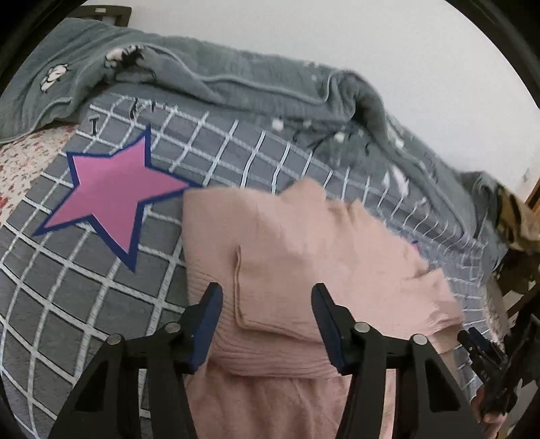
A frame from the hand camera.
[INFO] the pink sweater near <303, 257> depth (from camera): 17.8 centimetres
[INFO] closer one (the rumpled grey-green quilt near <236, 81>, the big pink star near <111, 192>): the big pink star
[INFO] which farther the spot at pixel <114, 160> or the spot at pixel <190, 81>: the spot at pixel <190, 81>
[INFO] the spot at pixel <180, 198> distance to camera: 19.1 centimetres
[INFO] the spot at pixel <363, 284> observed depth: 20.6 centimetres
